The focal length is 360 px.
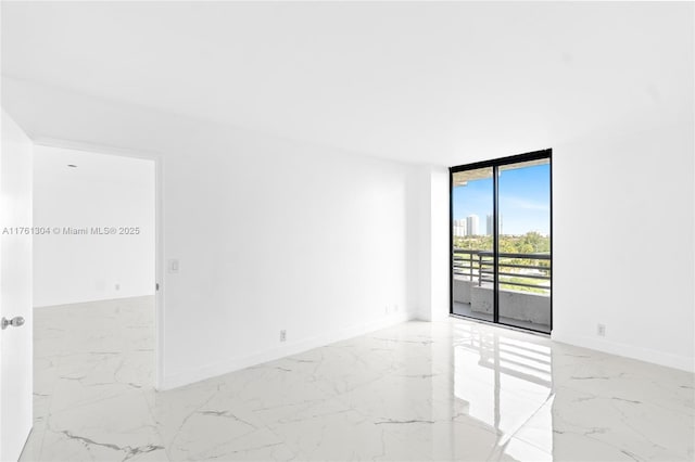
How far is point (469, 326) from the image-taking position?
5.02 metres

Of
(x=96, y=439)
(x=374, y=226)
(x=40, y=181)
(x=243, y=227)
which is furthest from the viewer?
(x=40, y=181)

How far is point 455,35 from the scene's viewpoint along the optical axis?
1.87m

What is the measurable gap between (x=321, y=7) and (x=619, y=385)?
3.75 metres

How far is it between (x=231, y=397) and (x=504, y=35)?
10.3ft

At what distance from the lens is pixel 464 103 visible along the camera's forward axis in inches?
111

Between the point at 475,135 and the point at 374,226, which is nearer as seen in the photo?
the point at 475,135

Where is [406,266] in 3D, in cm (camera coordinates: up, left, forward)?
(-53, -89, 539)

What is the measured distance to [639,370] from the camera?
3463 millimetres

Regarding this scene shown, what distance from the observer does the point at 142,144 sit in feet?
9.66

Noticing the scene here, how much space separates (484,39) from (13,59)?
8.96 ft

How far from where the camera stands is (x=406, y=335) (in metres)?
4.63

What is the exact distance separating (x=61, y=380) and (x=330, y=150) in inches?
139

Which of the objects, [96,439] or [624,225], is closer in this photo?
[96,439]

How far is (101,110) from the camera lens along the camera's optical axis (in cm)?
274

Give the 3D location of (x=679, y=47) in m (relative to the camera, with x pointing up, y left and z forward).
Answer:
(1.03, -1.86, 2.00)

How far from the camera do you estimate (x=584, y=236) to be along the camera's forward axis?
4129 millimetres

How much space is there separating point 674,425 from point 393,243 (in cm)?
337

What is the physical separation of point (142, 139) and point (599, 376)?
14.9 feet

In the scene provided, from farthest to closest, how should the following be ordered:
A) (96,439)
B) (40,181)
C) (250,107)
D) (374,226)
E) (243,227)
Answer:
(40,181)
(374,226)
(243,227)
(250,107)
(96,439)

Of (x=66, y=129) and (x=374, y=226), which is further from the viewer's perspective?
(x=374, y=226)

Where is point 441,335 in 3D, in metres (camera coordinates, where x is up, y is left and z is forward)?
(-1.36, -1.22, 4.64)

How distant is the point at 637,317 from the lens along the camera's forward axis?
3760 millimetres
